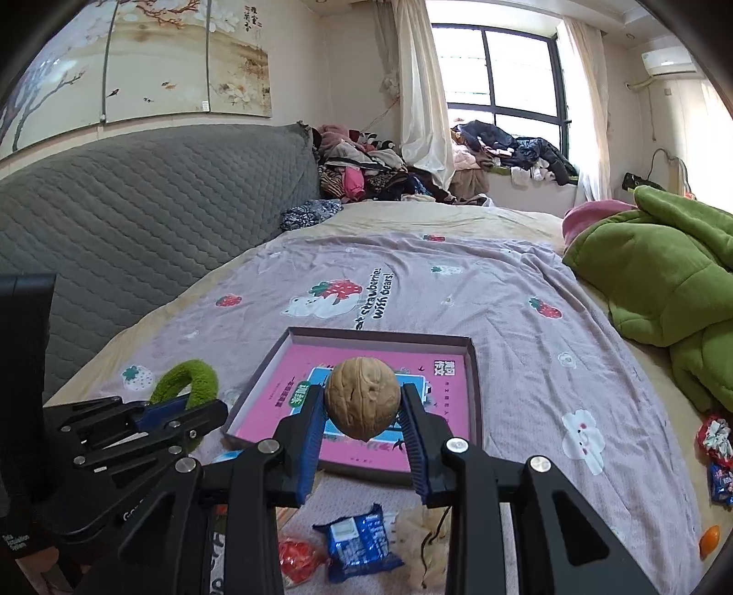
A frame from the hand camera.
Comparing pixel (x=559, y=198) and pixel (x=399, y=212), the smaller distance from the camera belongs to pixel (x=399, y=212).
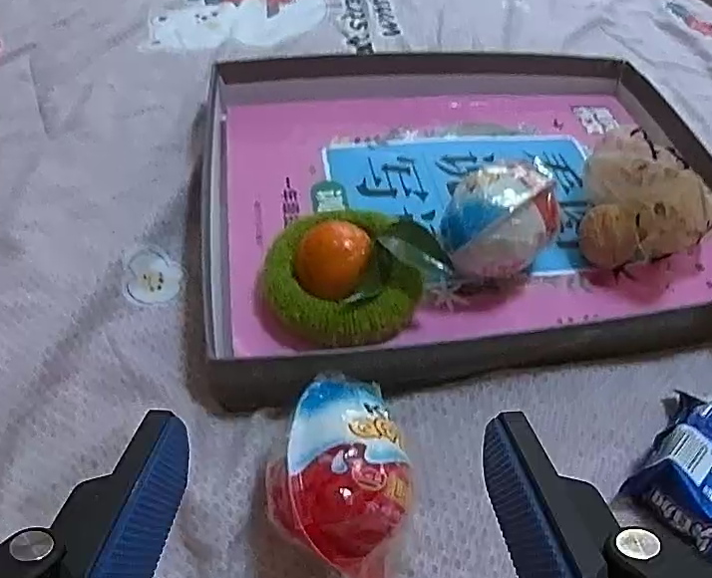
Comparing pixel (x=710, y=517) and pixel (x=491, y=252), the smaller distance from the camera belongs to pixel (x=710, y=517).
